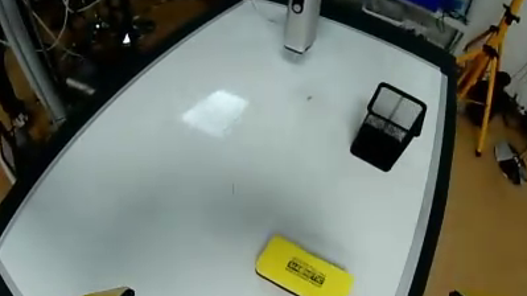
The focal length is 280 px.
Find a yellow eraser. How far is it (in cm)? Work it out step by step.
Pixel: (321, 283)
Edge pixels: (294, 293), (314, 255)
Size in pixels = sqrt((314 - 294)**2 + (293 - 255)**2) = 43 px
True size ~ 4.9 cm
Distance = focal length * true size / size in pixels = 280 * 4.9 / 43 = 31.9 cm
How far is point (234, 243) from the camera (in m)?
0.335
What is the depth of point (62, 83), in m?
1.018
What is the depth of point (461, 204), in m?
1.360
